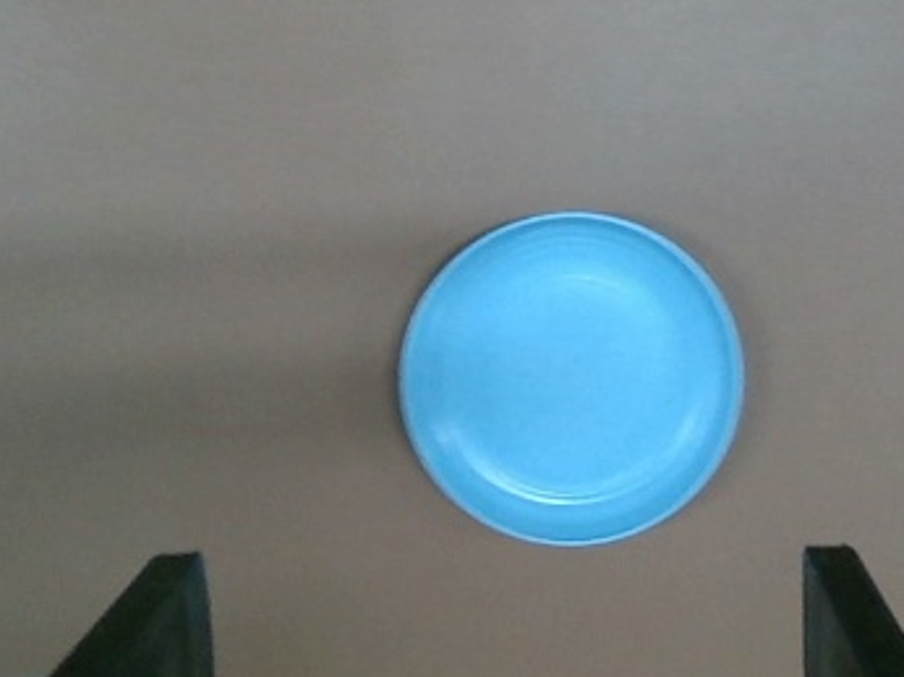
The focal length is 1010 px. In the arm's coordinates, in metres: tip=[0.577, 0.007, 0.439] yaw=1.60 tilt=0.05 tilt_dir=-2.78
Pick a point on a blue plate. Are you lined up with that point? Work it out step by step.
Blue plate: pixel (570, 380)
Where the gripper would land: (562, 246)
Offset right in the image: about 0.005 m
Offset up in the image: about -0.080 m
Image right, in the arm's axes = (cos(yaw), sin(yaw)) = (cos(1.60), sin(1.60)) = (-0.029, 1.000)
Image up, in the arm's axes = (-sin(yaw), cos(yaw)) = (-1.000, -0.029)
Move = offset right * image right + offset up * image up = 0.005 * (-0.029, 1.000) + (-0.080) * (-1.000, -0.029) = (0.080, 0.007) m
New position = tip + move = (0.577, 0.007) + (0.080, 0.007) = (0.657, 0.014) m
Distance to move = sqrt(0.080^2 + 0.007^2) = 0.080 m
Lined up (within 0.02 m)? 0.080 >= 0.02, so no
